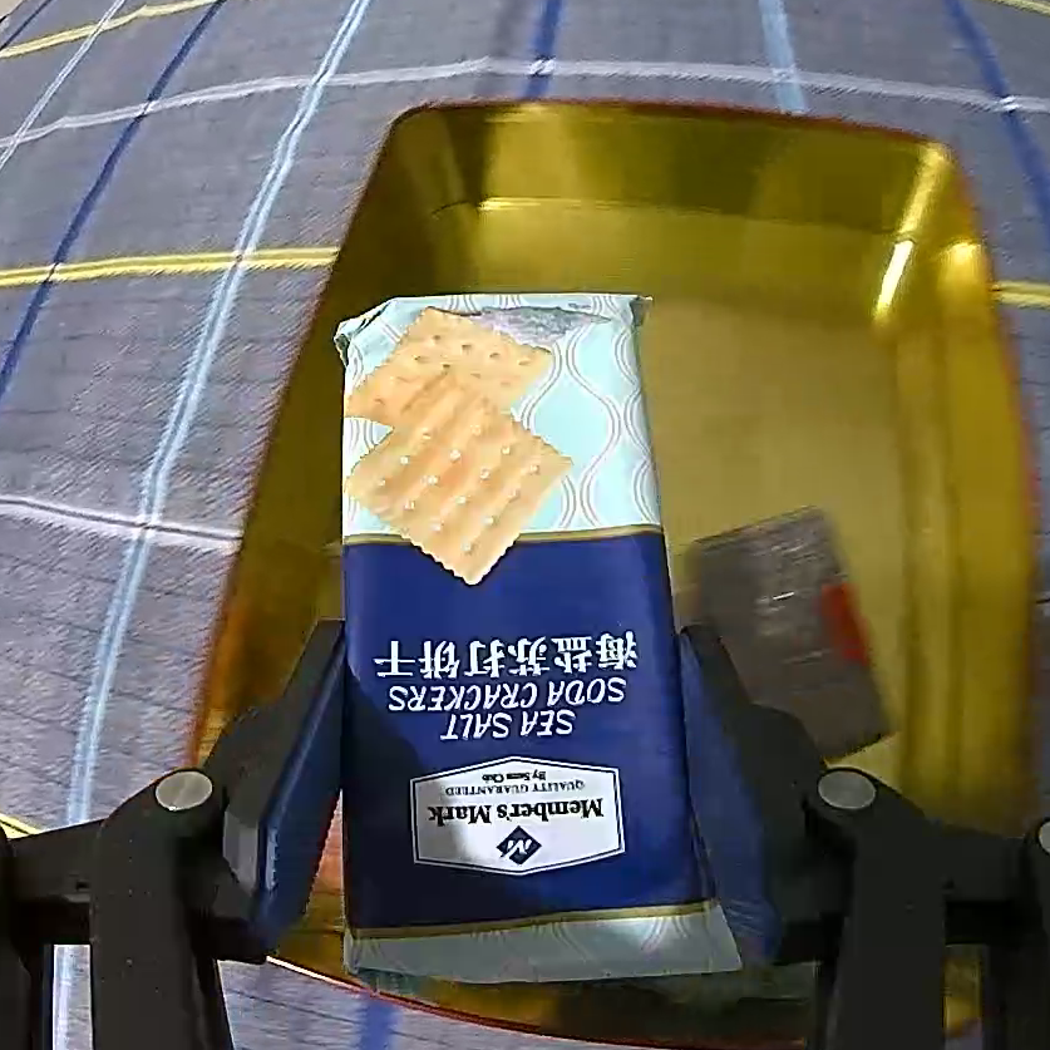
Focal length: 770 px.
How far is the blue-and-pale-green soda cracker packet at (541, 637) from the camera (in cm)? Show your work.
Physical size ≈ 4.8 cm
Endpoints: (346, 640), (675, 636)
Apparent size = √((675 - 346)² + (640 - 636)²) = 329 px
Distance from the camera = focal length · physical size / apparent size = 770 · 4.8 / 329 = 11.2 cm
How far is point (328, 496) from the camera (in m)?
0.204
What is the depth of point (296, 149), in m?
0.300
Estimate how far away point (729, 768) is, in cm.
8.4
